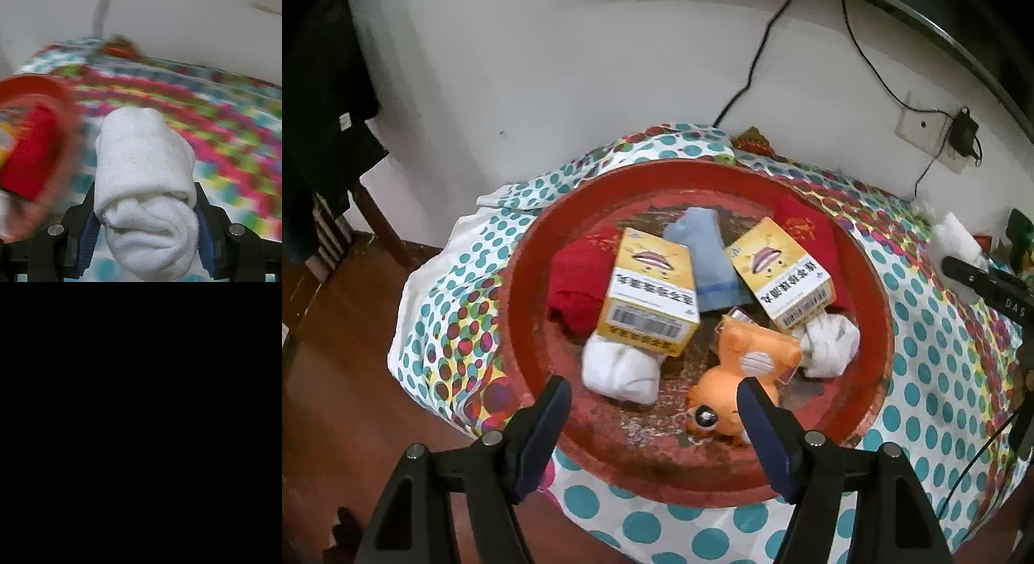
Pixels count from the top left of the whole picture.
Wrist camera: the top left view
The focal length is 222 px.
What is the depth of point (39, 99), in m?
0.33
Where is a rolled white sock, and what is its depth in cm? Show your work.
Pixel: (146, 171)
Edge pixels: (94, 197), (196, 192)
Apparent span = √((196 − 94)² + (197 − 192)²) = 102 px
Physical span ≈ 4.5 cm
Depth = focal length × physical span ÷ apparent span = 222 × 4.5 ÷ 102 = 9.8 cm
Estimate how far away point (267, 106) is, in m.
0.26
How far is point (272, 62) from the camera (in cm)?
26.5
